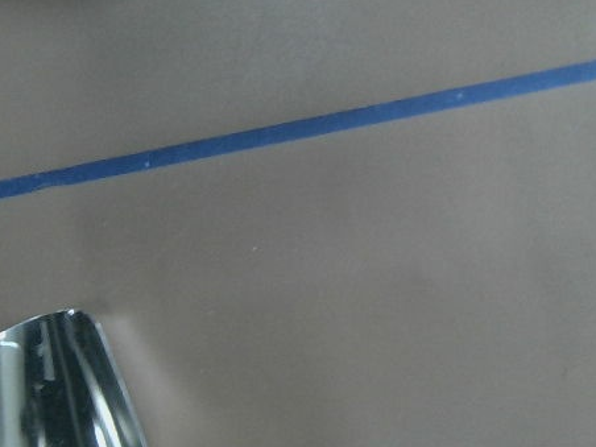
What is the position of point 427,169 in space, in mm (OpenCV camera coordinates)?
(69, -29, 327)

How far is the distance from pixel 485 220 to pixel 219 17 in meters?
0.180

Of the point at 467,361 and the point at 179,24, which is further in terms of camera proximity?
the point at 179,24

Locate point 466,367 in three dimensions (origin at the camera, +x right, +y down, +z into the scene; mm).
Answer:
(88, 75, 317)

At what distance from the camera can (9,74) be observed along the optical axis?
33.9 cm

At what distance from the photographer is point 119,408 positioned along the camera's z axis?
0.313 metres

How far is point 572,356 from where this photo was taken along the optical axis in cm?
31.6

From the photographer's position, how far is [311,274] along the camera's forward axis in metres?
0.324

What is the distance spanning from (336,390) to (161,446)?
98 millimetres

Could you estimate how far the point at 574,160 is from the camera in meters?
0.325

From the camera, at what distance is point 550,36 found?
0.331m

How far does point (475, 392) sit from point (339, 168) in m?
0.138

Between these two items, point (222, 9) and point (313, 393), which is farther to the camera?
point (222, 9)

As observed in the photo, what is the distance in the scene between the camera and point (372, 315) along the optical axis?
32.1 centimetres

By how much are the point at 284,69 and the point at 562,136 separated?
0.497 ft

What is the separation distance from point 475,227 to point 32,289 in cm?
24.0

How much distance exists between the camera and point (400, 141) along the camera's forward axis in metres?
0.329

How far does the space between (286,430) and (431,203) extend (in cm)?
14.2

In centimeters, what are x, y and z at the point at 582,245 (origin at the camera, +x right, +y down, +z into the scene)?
(14.8, 1.2, 32.1)

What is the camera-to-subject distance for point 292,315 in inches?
12.68
